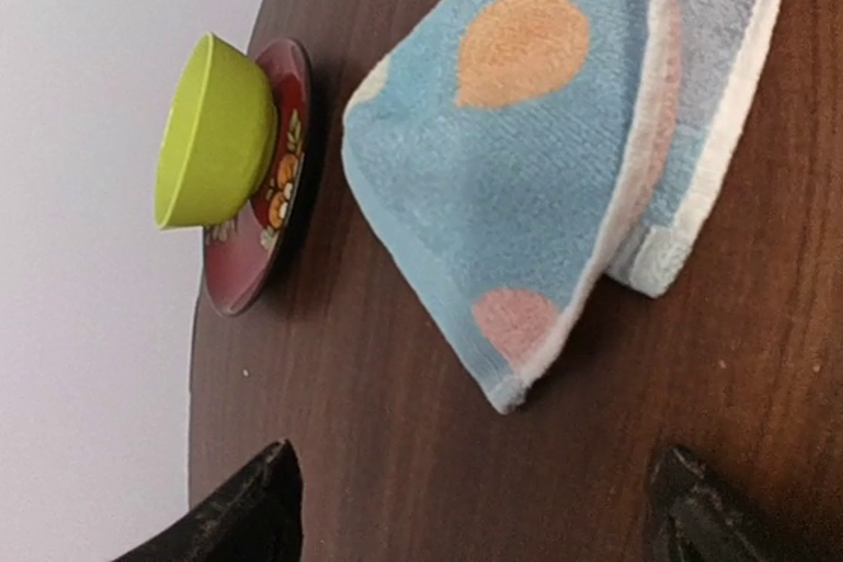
A person stands in front of the camera, facing it. Which of their hands, right or left, is nearer to the yellow bowl near [219, 135]? -> right
Would the horizontal pixel coordinate of the centre be smaller than that of the red flowered plate near [242, 243]? -> no
To push the yellow bowl near [219, 135] off the farther of the photo's left and right edges, which side of it do I poke, left or right? -> left
